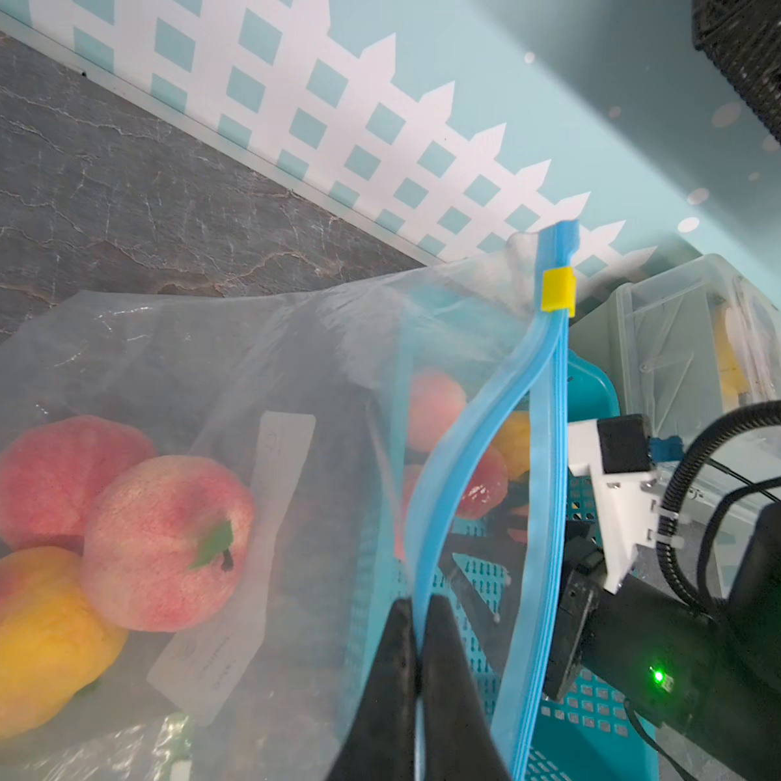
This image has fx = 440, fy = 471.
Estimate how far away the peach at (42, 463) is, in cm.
24.4
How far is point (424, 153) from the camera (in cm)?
44.4
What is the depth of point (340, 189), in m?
0.489
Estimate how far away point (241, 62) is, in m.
0.382
